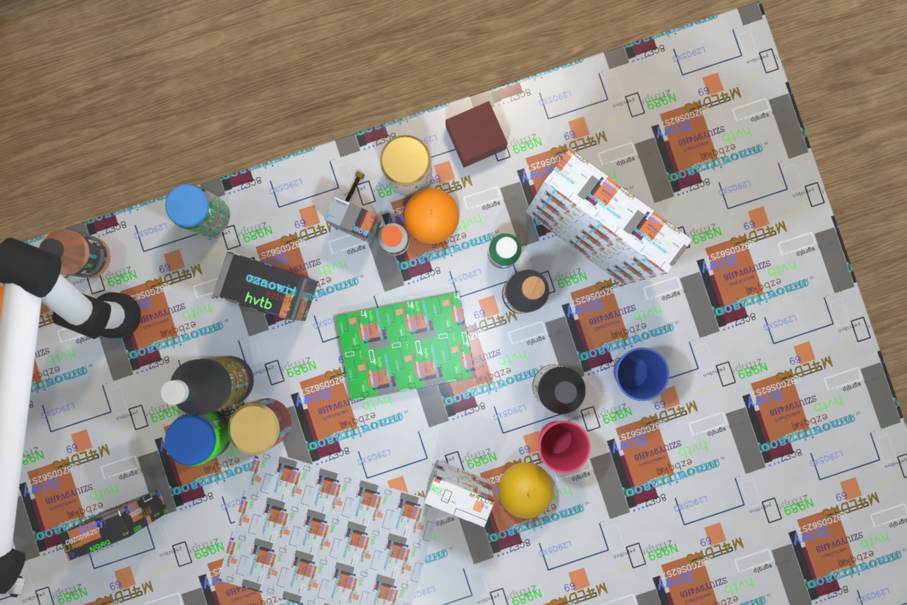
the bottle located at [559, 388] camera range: 1.34 meters
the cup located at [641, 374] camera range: 1.49 meters
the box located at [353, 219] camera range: 1.40 meters
